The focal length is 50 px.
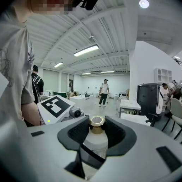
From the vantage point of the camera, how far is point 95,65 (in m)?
4.01

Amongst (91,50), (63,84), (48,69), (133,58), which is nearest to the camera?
(133,58)

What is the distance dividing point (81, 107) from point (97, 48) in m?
2.75

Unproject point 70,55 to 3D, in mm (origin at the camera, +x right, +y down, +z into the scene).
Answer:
(-1187, -1942, 2606)

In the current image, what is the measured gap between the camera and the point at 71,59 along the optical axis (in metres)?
3.10

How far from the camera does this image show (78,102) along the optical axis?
264.4cm

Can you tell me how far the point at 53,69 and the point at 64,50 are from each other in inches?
117.66

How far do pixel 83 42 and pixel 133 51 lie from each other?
1.97 meters

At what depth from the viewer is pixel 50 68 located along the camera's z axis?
4045 millimetres

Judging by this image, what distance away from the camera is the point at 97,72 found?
4.76 meters

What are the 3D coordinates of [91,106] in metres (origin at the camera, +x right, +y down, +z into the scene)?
(0.004, 0.955, 3.338)

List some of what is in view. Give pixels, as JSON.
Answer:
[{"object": "gold cap", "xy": [97, 122]}]

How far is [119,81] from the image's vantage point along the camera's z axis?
433.0cm

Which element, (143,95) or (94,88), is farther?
(94,88)

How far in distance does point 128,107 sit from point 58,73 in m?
5.91

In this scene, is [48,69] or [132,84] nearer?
[132,84]

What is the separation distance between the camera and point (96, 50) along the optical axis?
216.2 centimetres

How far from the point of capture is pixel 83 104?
2.93 m
